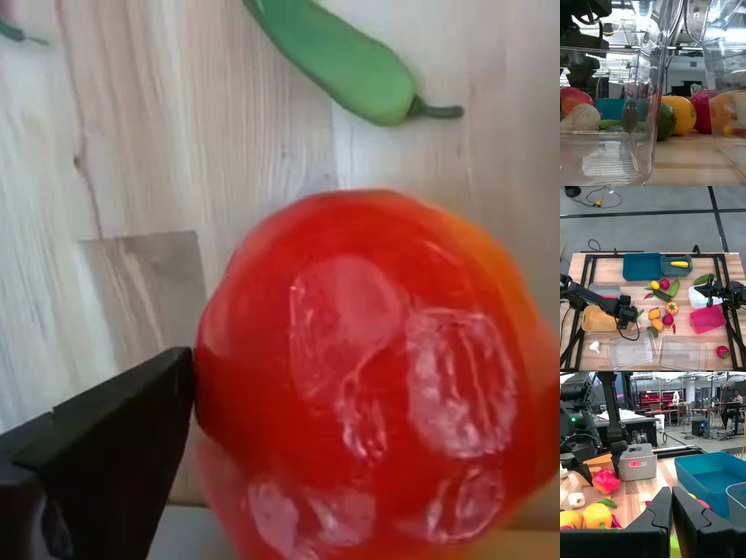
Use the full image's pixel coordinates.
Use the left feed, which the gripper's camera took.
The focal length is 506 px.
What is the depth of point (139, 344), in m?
0.16
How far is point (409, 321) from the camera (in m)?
0.08
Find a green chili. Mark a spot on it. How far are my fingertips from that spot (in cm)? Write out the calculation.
Where the fingertips would meet: at (368, 373), depth ≈ 11.0 cm
Green chili: at (341, 58), depth ≈ 11.9 cm
Forward = object depth − fingertip depth = 11.9 − 11.0 = 0.9 cm
Right of the fingertips ≈ -0.6 cm
Down from the fingertips ≈ -7.3 cm
Distance = √(forward² + right² + down²) = √(0.9² + (-0.6)² + (-7.3)²) = 7.4 cm
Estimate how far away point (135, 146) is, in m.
0.15
